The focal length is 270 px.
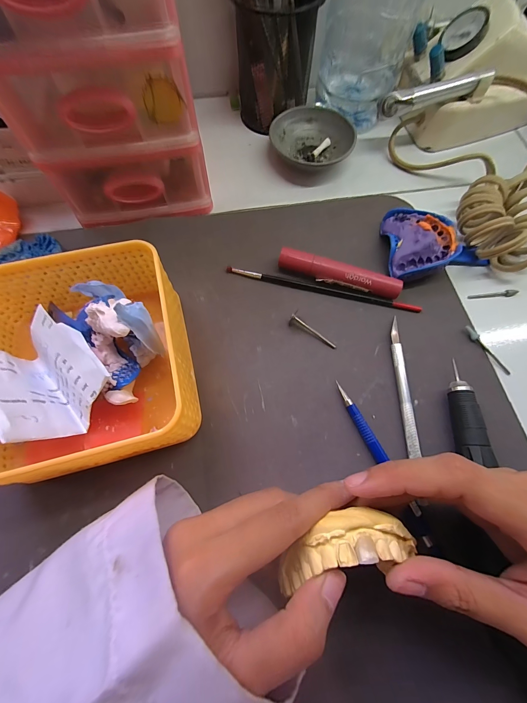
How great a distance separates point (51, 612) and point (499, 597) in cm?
19.1

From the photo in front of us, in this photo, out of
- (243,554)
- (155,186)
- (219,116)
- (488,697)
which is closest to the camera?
(243,554)

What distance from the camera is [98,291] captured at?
18.9 centimetres

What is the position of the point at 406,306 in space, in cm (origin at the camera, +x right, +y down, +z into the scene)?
(12.3, -3.9, 23.5)

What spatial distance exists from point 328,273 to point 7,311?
9.89 inches

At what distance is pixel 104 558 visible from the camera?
0.410 feet

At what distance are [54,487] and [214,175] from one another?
320 millimetres

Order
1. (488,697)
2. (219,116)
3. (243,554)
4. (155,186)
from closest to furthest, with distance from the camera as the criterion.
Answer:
(243,554) < (488,697) < (155,186) < (219,116)

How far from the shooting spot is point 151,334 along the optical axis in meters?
0.164

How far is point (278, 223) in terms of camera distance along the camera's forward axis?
271 mm

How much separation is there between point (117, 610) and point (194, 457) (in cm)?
9.2

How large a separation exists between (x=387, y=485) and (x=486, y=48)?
16.00 inches

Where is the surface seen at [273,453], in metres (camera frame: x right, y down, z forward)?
(0.007, 0.073, 0.196)

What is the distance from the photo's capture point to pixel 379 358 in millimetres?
221

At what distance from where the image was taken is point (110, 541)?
130 millimetres

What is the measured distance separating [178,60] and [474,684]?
0.410 m

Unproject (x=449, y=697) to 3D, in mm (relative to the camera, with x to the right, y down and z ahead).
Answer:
(102, 189, 149)

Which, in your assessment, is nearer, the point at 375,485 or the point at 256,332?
the point at 375,485

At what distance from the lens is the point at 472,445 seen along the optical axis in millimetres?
180

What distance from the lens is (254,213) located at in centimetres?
27.8

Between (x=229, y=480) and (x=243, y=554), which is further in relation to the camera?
(x=229, y=480)

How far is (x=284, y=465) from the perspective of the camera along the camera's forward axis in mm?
193

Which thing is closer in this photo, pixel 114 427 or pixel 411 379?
pixel 114 427
